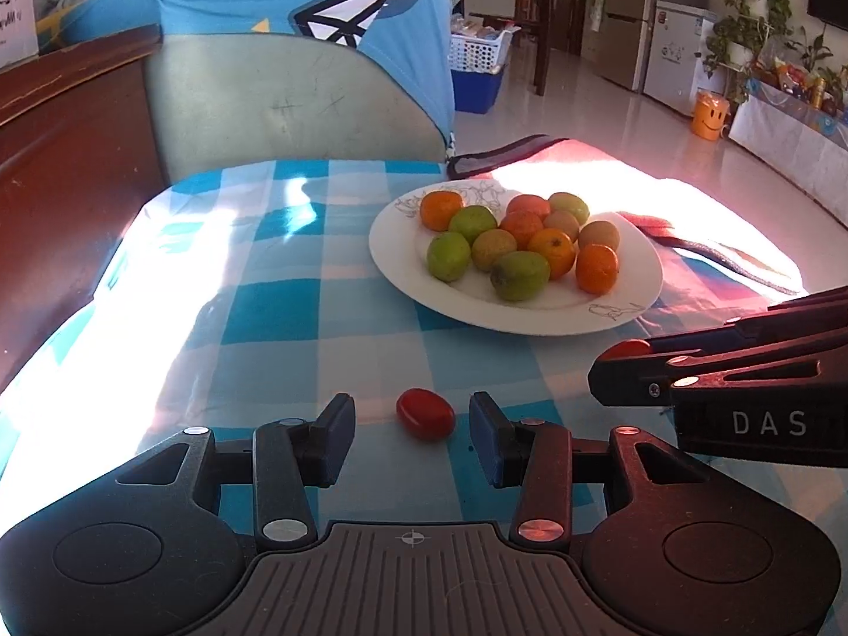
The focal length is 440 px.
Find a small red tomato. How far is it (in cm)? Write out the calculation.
Pixel: (424, 412)
Edges: (397, 401), (453, 429)
Size in pixels = √((453 - 397)² + (429 - 401)²) = 63 px
Physical size ≈ 2.7 cm
Distance = focal length · physical size / size in pixels = 440 · 2.7 / 63 = 18.9 cm
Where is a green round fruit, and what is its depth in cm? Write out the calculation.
Pixel: (450, 252)
Edges: (448, 232), (448, 282)
Size in pixels = 282 - 232 = 50 px
Physical size ≈ 3.1 cm
Distance = focal length · physical size / size in pixels = 440 · 3.1 / 50 = 27.3 cm
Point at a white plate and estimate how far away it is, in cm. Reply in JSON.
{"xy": [399, 241], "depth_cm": 29.5}
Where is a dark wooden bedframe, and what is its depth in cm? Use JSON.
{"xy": [55, 188], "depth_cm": 21.8}
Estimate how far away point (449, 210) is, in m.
0.304
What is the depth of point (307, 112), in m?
0.404
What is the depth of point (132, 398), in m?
0.195
